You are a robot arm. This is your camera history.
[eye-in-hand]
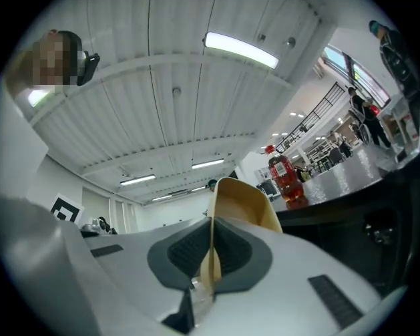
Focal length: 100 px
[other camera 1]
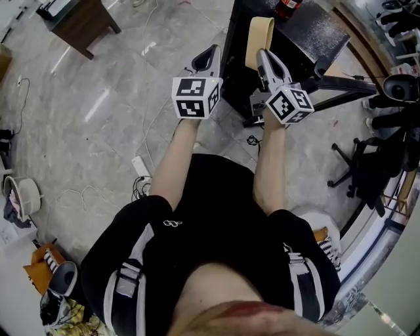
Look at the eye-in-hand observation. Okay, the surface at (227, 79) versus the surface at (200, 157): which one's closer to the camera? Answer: surface at (227, 79)
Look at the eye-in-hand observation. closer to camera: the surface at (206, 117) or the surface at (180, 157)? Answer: surface at (206, 117)
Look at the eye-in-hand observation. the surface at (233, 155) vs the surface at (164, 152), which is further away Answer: surface at (233, 155)
